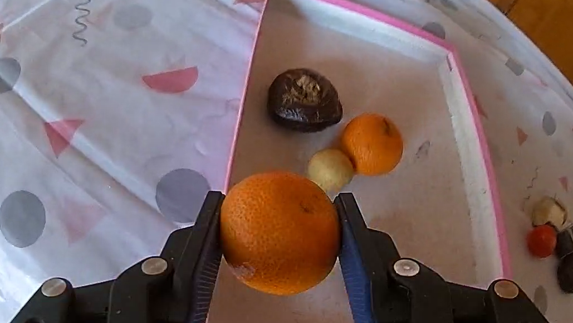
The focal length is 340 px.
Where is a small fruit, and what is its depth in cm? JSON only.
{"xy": [331, 168], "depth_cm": 18.5}
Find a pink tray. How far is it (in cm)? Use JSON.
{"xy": [470, 115], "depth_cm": 25.3}
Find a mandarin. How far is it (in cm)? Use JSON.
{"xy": [371, 143], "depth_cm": 19.1}
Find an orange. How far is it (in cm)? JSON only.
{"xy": [279, 232], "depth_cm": 8.9}
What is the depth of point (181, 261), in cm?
7.7
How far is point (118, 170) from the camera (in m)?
0.17
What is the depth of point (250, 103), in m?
0.22
